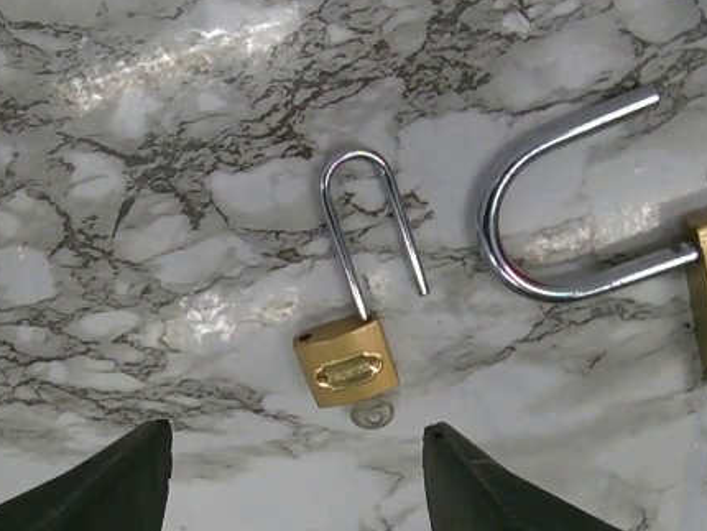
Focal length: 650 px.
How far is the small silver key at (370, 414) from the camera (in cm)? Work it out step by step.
Actual span ~ 1.6 cm
Edges: (352, 421), (394, 407)
Apparent span = sqrt((394 - 352)**2 + (421 - 407)**2) = 44 px
Distance from the camera = focal length * actual span / apparent span = 650 * 1.6 / 44 = 23.6 cm
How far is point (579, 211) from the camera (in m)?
0.200
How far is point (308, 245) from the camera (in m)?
0.208
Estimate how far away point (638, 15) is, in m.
0.174
